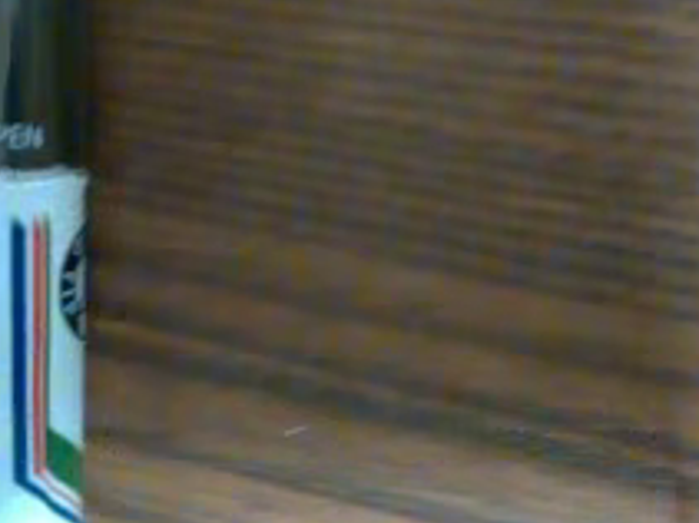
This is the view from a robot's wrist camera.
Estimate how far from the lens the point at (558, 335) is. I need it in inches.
4.6 in

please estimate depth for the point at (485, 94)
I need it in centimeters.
11.4 cm

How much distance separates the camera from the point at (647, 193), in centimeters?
11.3 cm

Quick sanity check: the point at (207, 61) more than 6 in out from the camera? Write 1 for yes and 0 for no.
0

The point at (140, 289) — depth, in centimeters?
12.4 cm

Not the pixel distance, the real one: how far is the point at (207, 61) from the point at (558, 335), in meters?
0.048 m

